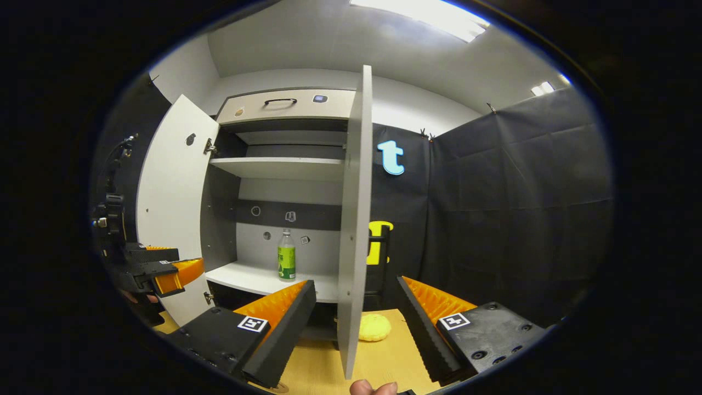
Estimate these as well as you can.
<question>Of the two, pixel (x=372, y=216) and pixel (x=311, y=169), which is closest to the camera?</question>
<answer>pixel (x=311, y=169)</answer>
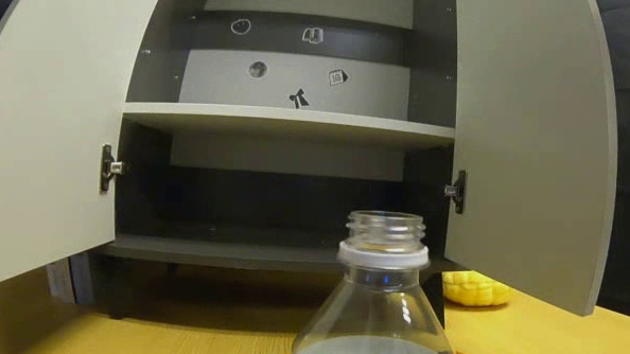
<question>Of the two, pixel (x=168, y=164) and pixel (x=408, y=314), which is closest to the camera?</question>
<answer>pixel (x=408, y=314)</answer>
